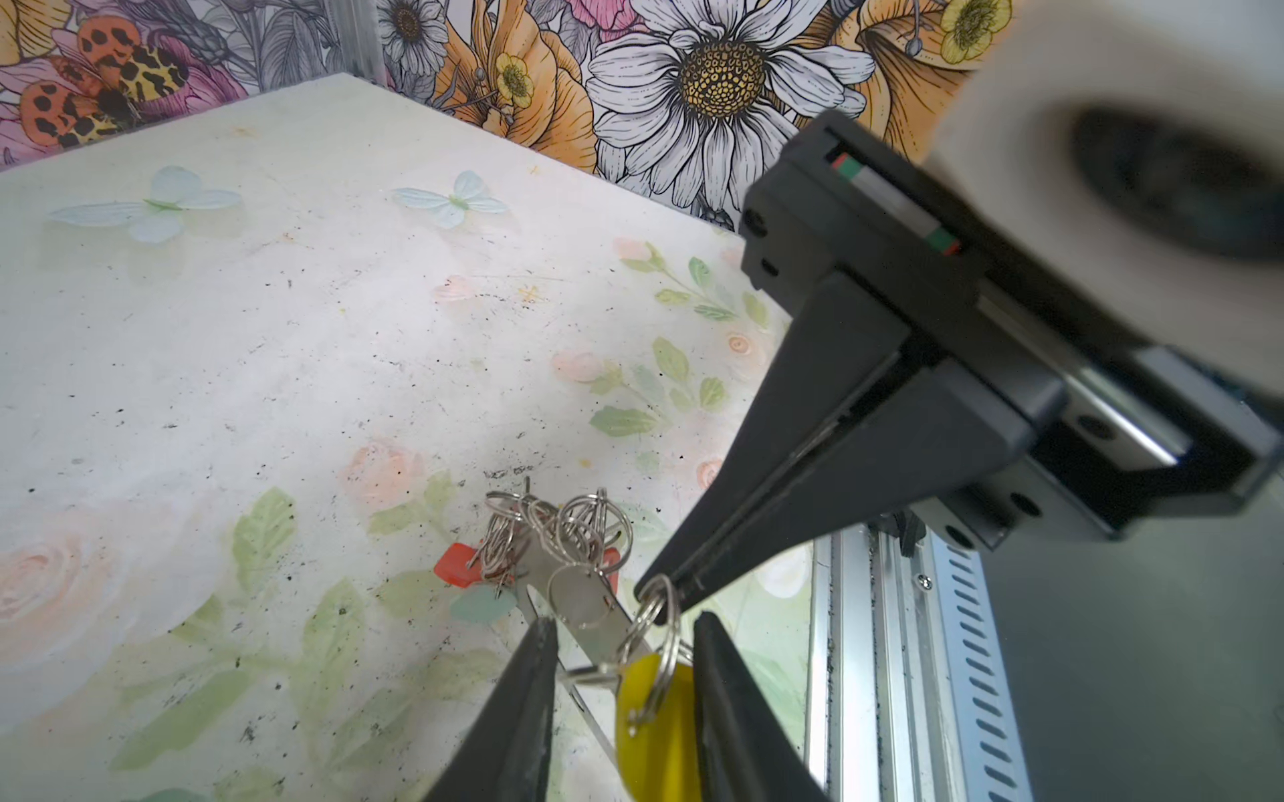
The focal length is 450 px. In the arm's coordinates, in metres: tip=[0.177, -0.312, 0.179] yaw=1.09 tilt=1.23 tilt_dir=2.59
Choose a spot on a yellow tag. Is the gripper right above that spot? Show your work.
Yellow tag: pixel (657, 758)
Going straight down, the gripper lands at: (619, 650)
Error right in the picture ≈ 0.007 m
Error up in the picture ≈ -0.017 m
Picture right, in the arm's axes = (cos(yaw), sin(yaw)) = (cos(1.09), sin(1.09)) = (0.462, 0.887)
Picture up, in the arm's axes = (-sin(yaw), cos(yaw)) = (-0.887, 0.462)
Move = error right · picture right + error up · picture up = 0.007 · (0.462, 0.887) + (-0.017) · (-0.887, 0.462) = (0.018, -0.002) m
New position = tip + move = (0.177, -0.312) + (0.018, -0.002) = (0.195, -0.314) m
Length of the move = √(0.018² + (-0.002)²) = 0.018 m
Lined up (within 0.02 m)? 0.018 < 0.02, so yes
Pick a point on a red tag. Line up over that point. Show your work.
Red tag: pixel (452, 569)
Going straight down, the gripper lands at: (619, 650)
Error right in the picture ≈ -0.066 m
Error up in the picture ≈ 0.078 m
Picture right, in the arm's axes = (cos(yaw), sin(yaw)) = (cos(1.09), sin(1.09)) = (0.462, 0.887)
Picture up, in the arm's axes = (-sin(yaw), cos(yaw)) = (-0.887, 0.462)
Move = error right · picture right + error up · picture up = -0.066 · (0.462, 0.887) + 0.078 · (-0.887, 0.462) = (-0.100, -0.023) m
New position = tip + move = (0.177, -0.312) + (-0.100, -0.023) = (0.077, -0.335) m
Length of the move = √((-0.100)² + (-0.023)²) = 0.103 m
Lined up already (within 0.02 m)? 0.103 ≥ 0.02, so no
